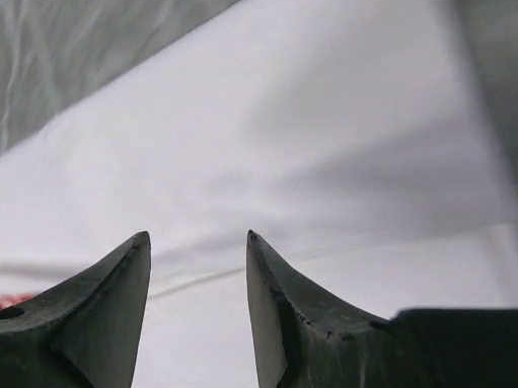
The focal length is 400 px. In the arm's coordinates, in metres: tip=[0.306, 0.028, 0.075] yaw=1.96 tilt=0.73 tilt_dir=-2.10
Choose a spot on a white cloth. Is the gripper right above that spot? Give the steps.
White cloth: pixel (311, 120)
Where the gripper would land: (262, 195)
Error right in the image ~ 0.022 m
Error up in the image ~ 0.040 m
Image right, in the arm's axes = (cos(yaw), sin(yaw)) = (cos(1.96), sin(1.96)) = (-0.379, 0.925)
Image up, in the arm's axes = (-sin(yaw), cos(yaw)) = (-0.925, -0.379)
Move = error right * image right + error up * image up = 0.022 * (-0.379, 0.925) + 0.040 * (-0.925, -0.379) = (-0.045, 0.005) m
Target = tip + move = (0.306, 0.028) + (-0.045, 0.005) = (0.261, 0.033) m
Length of the move = sqrt((-0.045)**2 + 0.005**2) = 0.045 m
Lined up (within 0.02 m)? 0.045 >= 0.02, so no
